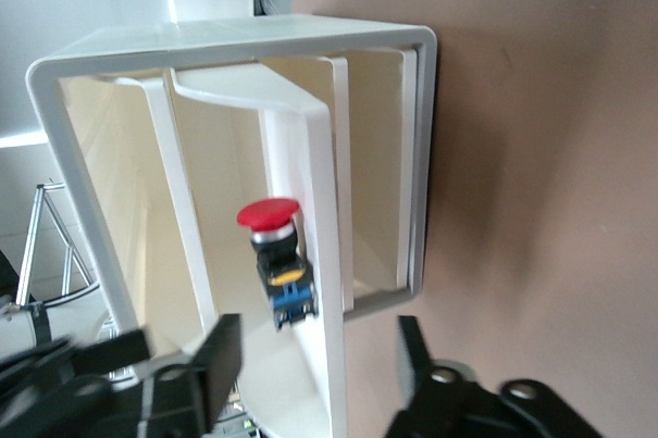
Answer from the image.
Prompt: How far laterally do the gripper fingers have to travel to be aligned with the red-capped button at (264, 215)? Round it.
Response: left 0.04 m

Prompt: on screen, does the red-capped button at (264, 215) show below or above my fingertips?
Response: above

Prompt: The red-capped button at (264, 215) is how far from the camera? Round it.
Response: 0.25 m

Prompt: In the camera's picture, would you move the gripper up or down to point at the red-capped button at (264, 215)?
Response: up

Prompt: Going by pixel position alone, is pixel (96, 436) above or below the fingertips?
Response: below

